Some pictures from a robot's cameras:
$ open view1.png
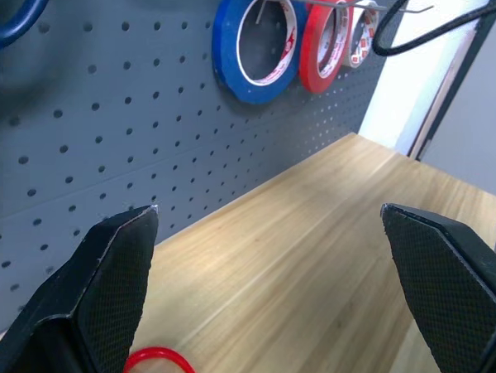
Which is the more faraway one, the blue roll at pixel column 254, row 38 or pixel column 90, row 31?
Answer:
the blue roll at pixel column 254, row 38
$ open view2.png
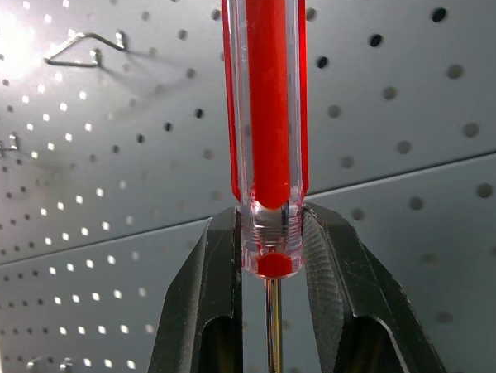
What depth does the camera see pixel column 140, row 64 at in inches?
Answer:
around 8.4 in
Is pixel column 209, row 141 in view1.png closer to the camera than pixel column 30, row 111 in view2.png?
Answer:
no
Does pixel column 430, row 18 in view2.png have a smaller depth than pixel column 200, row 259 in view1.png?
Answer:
yes
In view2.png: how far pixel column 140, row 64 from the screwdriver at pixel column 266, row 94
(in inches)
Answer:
around 6.3 in
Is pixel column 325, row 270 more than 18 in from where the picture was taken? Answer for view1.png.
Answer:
no
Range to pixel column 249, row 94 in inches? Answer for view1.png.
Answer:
around 11.9 in
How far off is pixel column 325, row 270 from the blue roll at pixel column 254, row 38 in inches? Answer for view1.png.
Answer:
around 9.6 in
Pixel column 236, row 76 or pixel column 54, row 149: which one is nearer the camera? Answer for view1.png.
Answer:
pixel column 54, row 149
